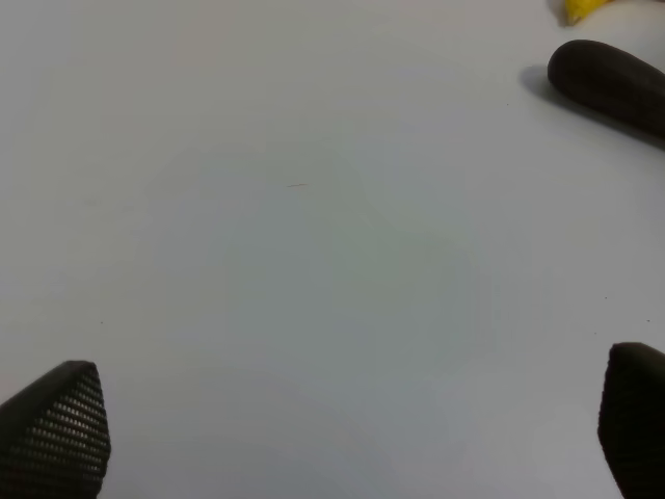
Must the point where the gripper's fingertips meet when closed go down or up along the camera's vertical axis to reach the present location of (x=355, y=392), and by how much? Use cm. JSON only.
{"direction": "down", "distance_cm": 5.6}

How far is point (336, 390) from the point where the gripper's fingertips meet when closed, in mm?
264

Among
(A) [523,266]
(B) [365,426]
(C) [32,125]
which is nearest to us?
(B) [365,426]

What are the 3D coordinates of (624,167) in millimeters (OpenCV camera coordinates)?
(212, -61, 469)

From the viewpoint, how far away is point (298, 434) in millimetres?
364

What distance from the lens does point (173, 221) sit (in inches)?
17.41

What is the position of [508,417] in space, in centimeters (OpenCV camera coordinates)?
(10.0, 9.6, 36.9)

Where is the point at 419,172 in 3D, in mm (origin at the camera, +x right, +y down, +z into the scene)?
(62, -58, 467)

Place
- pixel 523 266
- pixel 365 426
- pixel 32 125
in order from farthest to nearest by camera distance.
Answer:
1. pixel 32 125
2. pixel 523 266
3. pixel 365 426

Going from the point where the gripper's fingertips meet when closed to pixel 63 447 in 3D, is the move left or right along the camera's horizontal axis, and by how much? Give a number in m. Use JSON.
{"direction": "left", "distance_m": 0.047}

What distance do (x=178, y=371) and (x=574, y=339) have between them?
0.799 ft

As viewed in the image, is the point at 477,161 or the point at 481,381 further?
the point at 477,161

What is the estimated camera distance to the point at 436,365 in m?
0.386

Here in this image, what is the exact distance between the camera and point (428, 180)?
46.3 cm

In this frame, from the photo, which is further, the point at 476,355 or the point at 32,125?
the point at 32,125

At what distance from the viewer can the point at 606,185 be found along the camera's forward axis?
1.509ft

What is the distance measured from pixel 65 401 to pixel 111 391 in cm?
29.4

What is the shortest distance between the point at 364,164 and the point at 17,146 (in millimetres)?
259

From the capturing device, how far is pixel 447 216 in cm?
44.5

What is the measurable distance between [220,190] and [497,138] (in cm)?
21.2

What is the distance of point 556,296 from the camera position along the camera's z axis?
0.412 meters

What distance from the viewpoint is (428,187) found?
45.9 centimetres

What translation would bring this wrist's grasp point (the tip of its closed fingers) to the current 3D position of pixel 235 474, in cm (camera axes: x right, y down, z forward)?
(-5.9, 9.6, 23.2)

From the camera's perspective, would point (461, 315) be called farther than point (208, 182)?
No

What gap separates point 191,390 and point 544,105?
342 millimetres

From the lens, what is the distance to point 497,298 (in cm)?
41.1

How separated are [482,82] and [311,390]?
29.2 cm
